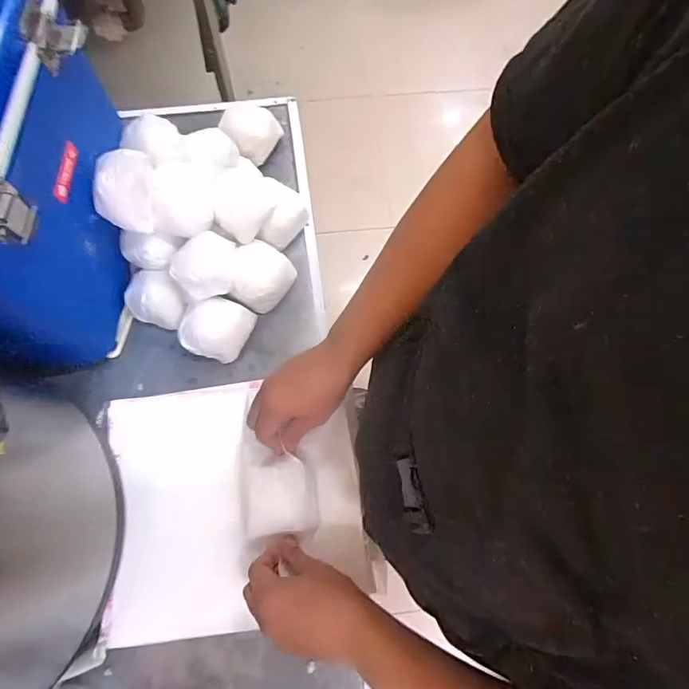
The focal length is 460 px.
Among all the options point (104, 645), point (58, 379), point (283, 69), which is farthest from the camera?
point (283, 69)

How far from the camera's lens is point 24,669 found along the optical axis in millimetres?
401

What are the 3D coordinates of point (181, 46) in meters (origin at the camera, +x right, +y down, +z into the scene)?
(-0.605, -1.104, 1.691)

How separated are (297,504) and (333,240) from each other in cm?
119.3

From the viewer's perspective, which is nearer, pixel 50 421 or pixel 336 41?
pixel 50 421

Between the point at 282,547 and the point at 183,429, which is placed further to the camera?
the point at 183,429

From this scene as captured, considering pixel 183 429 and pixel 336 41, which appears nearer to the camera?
pixel 183 429

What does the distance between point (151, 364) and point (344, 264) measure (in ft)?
3.461

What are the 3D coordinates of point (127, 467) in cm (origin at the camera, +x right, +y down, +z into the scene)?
(-24.8, 14.1, 52.2)

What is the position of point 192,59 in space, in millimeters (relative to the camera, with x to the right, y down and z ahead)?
(-586, -1100, 1760)

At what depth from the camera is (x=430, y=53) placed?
1796 millimetres

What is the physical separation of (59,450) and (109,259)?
0.220m

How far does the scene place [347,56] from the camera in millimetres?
1760

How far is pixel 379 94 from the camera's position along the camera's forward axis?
1740mm

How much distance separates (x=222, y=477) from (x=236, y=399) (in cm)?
9.2

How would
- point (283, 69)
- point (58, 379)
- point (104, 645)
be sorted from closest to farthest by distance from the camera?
point (104, 645) → point (58, 379) → point (283, 69)

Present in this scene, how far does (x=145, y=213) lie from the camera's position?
1.700 feet

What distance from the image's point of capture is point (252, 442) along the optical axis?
50.2 cm

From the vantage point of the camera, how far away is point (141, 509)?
51.8cm

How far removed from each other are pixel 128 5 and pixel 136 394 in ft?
4.937

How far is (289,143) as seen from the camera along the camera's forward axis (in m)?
0.667

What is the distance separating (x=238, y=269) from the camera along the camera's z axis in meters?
0.547

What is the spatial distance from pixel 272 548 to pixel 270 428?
0.126m
